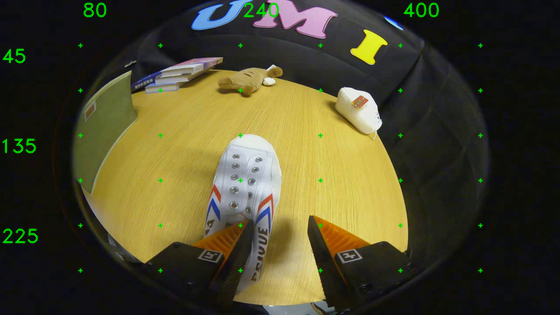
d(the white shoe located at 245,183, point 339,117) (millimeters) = 415
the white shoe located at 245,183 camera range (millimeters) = 157
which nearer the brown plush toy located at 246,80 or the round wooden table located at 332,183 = round wooden table
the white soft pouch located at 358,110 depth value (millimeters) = 351
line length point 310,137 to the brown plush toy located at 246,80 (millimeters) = 265
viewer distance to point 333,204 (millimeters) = 216
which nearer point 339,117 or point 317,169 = point 317,169
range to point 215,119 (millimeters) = 274
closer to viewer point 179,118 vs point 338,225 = point 338,225
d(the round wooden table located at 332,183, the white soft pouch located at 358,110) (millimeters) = 276
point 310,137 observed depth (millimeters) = 316
